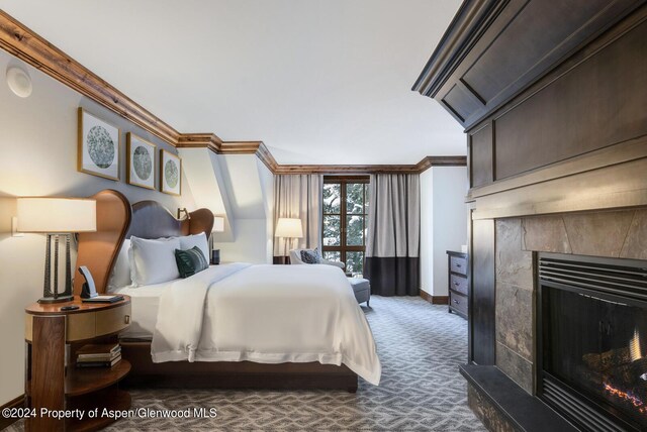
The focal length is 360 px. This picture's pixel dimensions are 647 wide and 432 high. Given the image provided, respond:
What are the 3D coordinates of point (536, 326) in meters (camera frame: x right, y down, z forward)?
(1.15, 0.60, 1.94)

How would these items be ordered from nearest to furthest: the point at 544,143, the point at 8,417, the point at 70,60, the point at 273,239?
the point at 544,143, the point at 8,417, the point at 70,60, the point at 273,239

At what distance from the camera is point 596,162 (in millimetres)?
1357

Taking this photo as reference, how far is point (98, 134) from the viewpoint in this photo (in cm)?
305

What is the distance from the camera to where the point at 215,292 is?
8.73ft

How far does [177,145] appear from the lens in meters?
4.67

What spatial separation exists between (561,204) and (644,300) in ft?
1.56

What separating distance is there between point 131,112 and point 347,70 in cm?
222

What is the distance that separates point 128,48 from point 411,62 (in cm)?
194

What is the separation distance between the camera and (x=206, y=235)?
4.60 metres

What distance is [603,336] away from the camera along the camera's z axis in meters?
1.58

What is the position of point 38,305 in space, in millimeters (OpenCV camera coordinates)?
(-1729, 544, 2176)

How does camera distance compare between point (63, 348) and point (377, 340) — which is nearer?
point (63, 348)

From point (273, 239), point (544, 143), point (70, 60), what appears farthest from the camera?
point (273, 239)

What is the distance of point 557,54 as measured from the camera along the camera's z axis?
1.62 m

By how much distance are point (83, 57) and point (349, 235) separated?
5.01 meters

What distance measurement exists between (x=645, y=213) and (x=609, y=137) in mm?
306

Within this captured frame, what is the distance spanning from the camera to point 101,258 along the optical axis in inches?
108

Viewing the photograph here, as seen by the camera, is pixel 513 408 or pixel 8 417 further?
pixel 8 417

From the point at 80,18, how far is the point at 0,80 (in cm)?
64

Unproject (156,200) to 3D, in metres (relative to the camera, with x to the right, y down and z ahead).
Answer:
(-1.96, -0.18, 4.19)

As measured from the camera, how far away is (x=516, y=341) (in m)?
2.11
